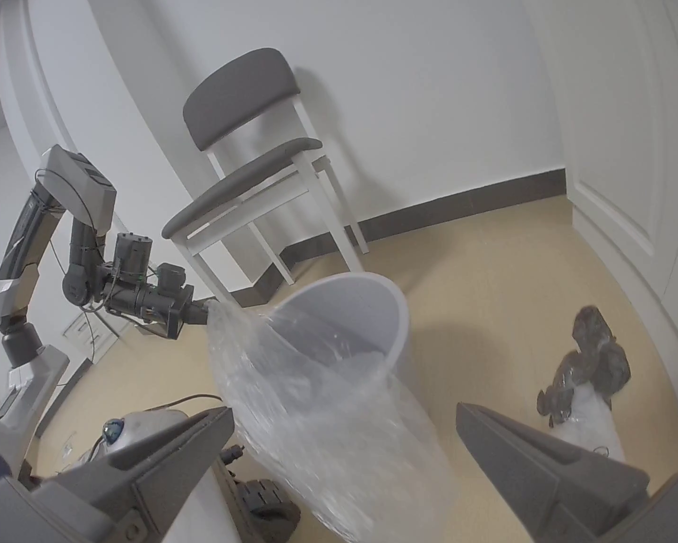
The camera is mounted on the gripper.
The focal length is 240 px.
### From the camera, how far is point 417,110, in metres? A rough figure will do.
0.66 m

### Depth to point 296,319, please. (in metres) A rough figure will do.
0.38 m

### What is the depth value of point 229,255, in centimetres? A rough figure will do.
86 cm

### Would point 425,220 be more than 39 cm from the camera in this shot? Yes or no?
yes

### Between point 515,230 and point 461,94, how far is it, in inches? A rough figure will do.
17 in

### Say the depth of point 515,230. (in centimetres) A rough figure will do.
63 cm

